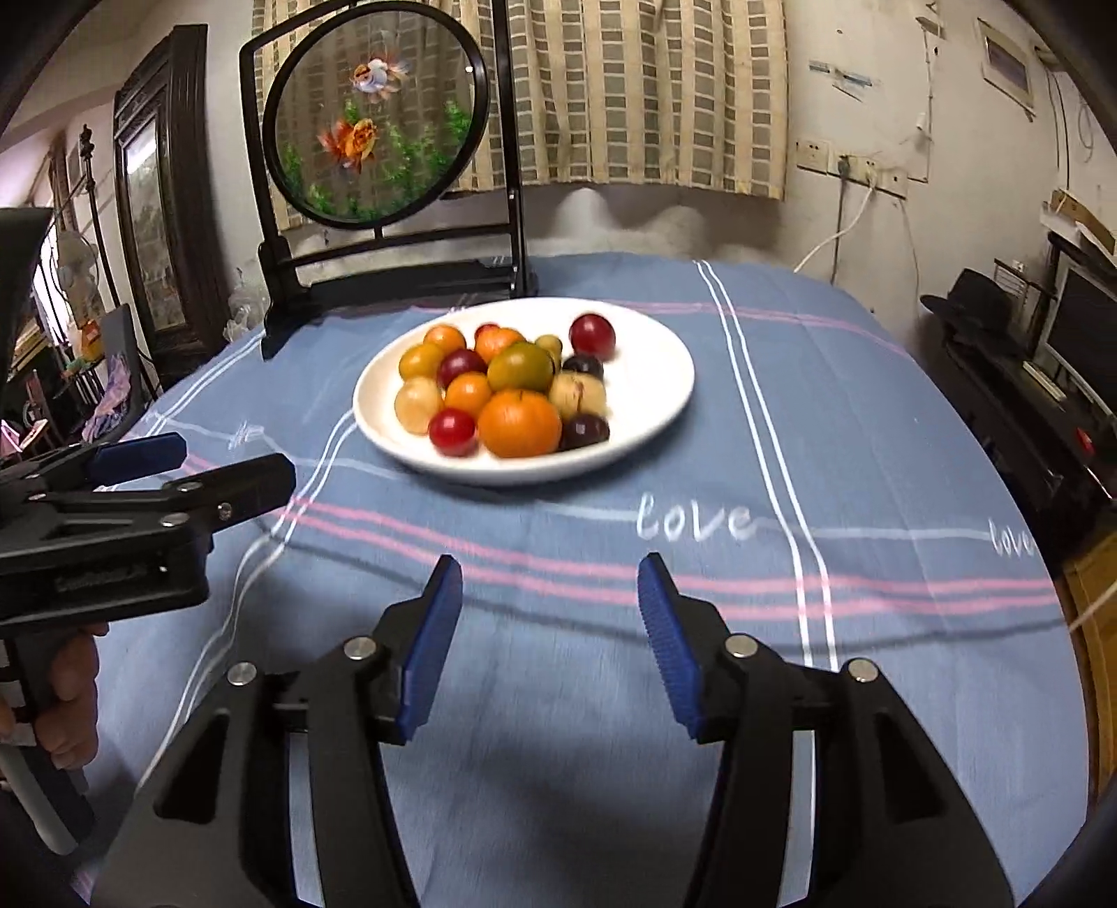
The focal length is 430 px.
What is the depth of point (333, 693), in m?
0.06
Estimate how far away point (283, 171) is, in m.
0.37
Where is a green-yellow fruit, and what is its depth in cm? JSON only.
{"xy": [519, 366], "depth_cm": 26.3}
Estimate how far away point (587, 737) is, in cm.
14.4
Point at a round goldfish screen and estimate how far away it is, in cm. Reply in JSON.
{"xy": [374, 119], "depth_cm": 33.8}
